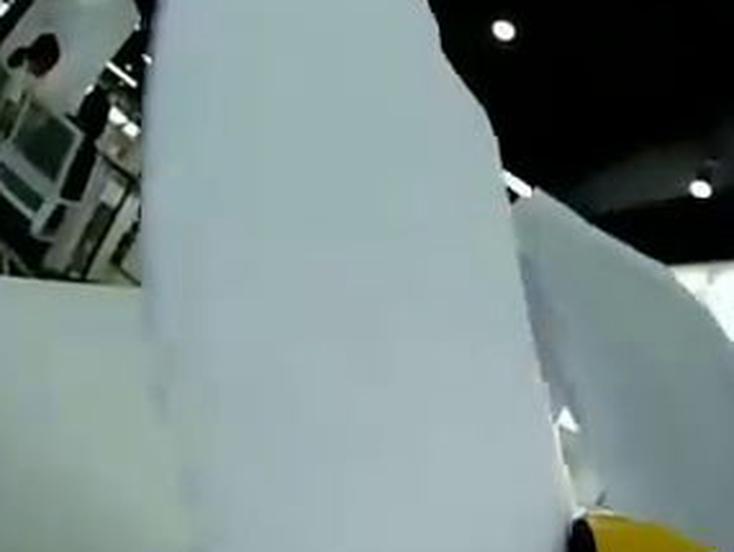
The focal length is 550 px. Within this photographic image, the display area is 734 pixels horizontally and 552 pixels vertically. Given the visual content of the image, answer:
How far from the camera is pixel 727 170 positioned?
282.8cm

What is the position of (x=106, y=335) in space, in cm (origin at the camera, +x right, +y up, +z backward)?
(-22.2, -4.7, -41.2)

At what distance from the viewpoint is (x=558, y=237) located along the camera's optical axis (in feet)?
0.955

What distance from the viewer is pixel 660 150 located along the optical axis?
3136mm

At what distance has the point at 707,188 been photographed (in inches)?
107.11

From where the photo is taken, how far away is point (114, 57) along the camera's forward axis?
578.1 cm

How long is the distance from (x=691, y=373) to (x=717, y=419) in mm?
30

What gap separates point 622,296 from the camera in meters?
0.271

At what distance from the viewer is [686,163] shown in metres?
3.050

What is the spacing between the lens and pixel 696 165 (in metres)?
3.004

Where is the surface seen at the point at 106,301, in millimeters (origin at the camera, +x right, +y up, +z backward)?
(-275, -27, -512)

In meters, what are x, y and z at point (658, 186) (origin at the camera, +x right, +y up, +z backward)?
(2.101, 0.671, -3.502)

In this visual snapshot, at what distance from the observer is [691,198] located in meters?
3.370
